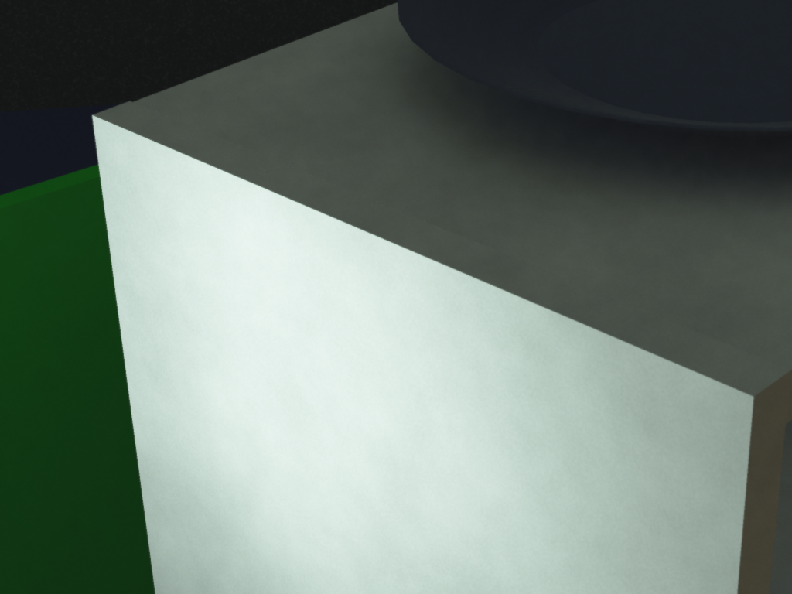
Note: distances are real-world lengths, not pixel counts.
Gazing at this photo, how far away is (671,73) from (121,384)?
82.4 cm

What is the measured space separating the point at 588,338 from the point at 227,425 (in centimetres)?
18.7

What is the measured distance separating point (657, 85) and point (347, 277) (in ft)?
0.458

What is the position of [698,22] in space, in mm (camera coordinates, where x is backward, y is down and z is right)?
(-625, -102, 112)

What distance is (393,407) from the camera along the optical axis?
51.7 cm

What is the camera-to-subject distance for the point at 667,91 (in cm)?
56.9

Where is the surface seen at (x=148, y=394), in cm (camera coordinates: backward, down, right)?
(-62.3, 3.6, -9.2)

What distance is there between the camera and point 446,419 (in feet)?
1.642

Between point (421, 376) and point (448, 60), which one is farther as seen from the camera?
point (448, 60)

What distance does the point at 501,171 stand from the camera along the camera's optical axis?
0.528m

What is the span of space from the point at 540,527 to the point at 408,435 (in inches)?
2.10

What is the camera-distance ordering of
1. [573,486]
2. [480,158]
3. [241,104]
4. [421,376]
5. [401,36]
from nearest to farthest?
[573,486] < [421,376] < [480,158] < [241,104] < [401,36]

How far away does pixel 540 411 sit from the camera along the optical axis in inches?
18.46

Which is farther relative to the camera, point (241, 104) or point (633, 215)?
point (241, 104)

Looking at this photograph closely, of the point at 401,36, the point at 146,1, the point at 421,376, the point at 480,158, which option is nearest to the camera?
the point at 421,376

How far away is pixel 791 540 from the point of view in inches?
24.01

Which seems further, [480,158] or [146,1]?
[146,1]

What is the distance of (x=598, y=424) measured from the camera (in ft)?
1.489

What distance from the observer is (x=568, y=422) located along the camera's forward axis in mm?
462

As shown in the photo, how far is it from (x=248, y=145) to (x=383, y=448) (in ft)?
0.358

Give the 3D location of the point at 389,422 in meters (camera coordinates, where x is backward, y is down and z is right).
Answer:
(-0.521, 0.039, -0.002)

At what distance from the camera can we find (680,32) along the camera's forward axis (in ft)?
2.027

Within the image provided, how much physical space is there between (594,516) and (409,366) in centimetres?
7.4
